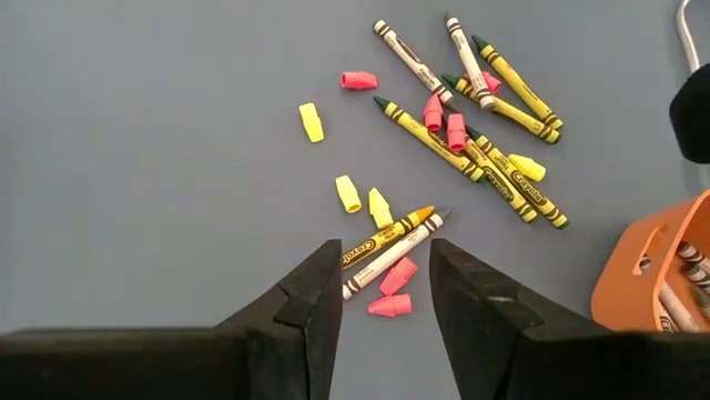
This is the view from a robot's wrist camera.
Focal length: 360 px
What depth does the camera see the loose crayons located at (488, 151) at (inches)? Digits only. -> 9.5
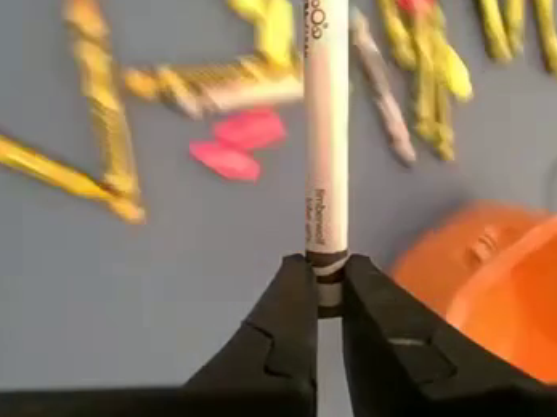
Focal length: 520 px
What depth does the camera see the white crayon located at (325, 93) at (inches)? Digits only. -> 3.7
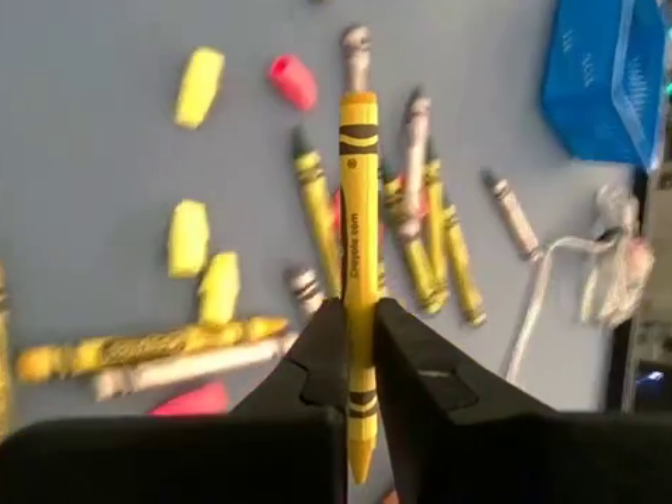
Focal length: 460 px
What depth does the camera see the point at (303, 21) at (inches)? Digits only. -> 7.8
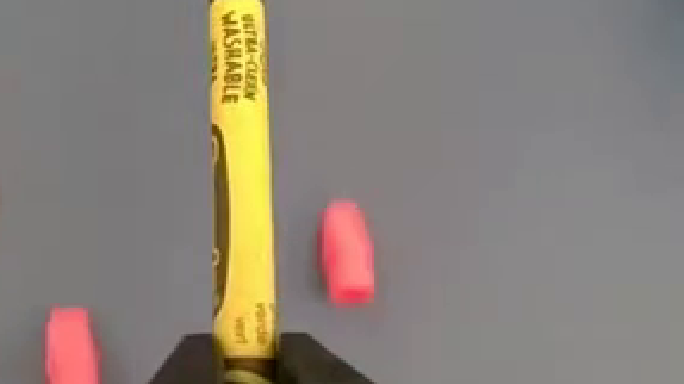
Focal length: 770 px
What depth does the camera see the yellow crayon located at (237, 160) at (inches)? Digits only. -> 4.3
